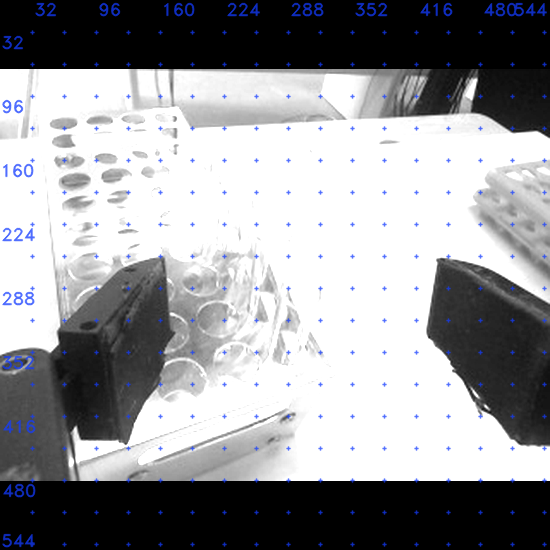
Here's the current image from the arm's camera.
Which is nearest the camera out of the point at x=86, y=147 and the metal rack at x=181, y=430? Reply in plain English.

Looks like the metal rack at x=181, y=430.

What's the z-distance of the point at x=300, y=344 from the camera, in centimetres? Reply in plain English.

Looks like 16.4 centimetres.

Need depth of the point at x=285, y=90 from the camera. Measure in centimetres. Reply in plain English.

That's 225.4 centimetres.

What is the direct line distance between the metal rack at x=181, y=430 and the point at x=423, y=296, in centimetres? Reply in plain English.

Best guess: 23.0 centimetres.

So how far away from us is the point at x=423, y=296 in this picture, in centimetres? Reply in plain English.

Depth: 30.3 centimetres.

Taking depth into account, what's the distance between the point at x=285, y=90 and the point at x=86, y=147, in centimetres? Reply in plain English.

I get 227.4 centimetres.

